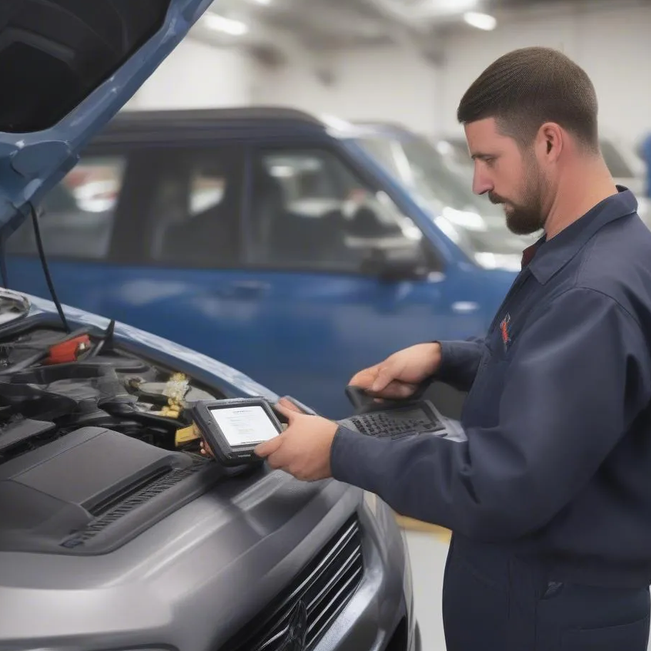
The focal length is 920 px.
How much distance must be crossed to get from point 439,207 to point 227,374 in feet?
6.00

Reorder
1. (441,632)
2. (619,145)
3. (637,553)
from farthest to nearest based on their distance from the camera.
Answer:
(619,145) → (441,632) → (637,553)

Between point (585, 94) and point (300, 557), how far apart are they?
0.82 meters

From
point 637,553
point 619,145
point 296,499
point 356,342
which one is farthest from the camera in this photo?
point 619,145

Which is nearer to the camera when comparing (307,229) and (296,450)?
(296,450)

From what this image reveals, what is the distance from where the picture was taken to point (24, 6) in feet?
5.46

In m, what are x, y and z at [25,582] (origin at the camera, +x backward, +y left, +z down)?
(-1.17, 0.38, 0.32)

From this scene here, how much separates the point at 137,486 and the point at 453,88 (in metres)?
14.8

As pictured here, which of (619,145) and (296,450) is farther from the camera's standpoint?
(619,145)

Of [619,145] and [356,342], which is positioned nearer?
[356,342]

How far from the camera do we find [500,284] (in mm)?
3431

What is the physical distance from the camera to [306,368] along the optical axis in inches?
146

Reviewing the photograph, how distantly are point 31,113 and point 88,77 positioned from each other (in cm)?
13

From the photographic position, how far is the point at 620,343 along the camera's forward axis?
3.84 ft

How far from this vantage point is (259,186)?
391cm

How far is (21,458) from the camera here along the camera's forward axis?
1512 mm

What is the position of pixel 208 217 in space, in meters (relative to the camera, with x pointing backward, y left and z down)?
(-3.96, 0.50, -0.47)

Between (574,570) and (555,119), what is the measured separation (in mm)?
634

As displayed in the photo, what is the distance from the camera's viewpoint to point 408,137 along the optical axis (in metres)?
4.03

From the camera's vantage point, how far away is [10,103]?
1.80 m

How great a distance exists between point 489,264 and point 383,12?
12060 millimetres

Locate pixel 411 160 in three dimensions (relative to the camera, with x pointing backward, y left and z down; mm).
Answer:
(-3885, -364, -698)

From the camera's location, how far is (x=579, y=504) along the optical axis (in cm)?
127
